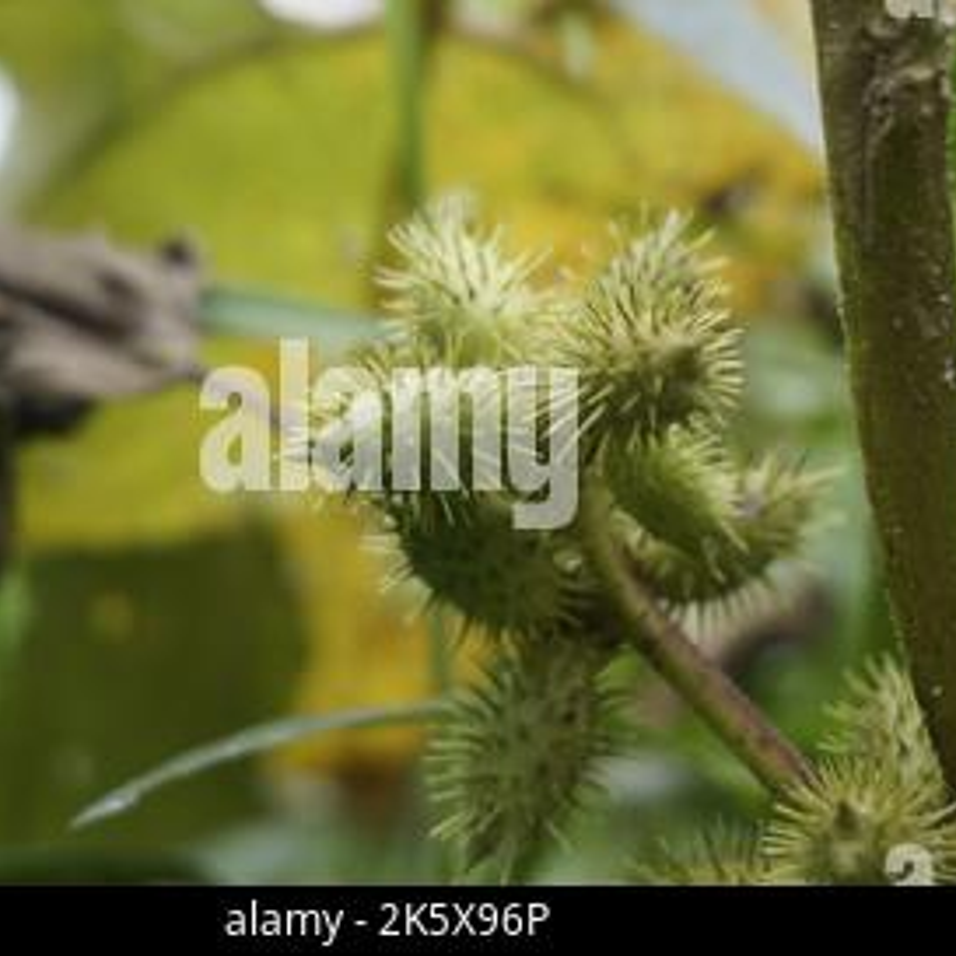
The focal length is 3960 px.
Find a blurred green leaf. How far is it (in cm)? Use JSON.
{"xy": [250, 747], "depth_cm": 38.4}
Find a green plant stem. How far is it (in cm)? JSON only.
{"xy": [688, 660], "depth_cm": 32.4}
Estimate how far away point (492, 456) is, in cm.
31.2
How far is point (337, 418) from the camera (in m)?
0.314
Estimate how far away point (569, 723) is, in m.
0.327
